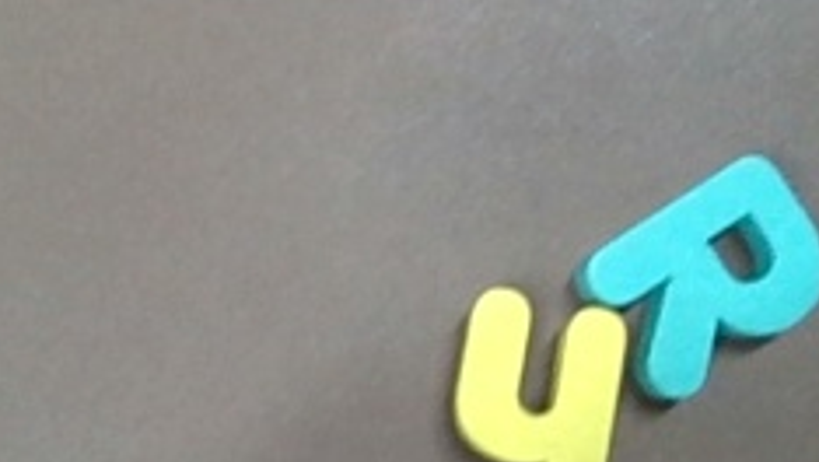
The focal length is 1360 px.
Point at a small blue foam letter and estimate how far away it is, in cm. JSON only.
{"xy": [663, 264], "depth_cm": 20.2}
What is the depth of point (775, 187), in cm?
20.4
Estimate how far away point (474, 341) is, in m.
0.20
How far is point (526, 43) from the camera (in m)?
0.21
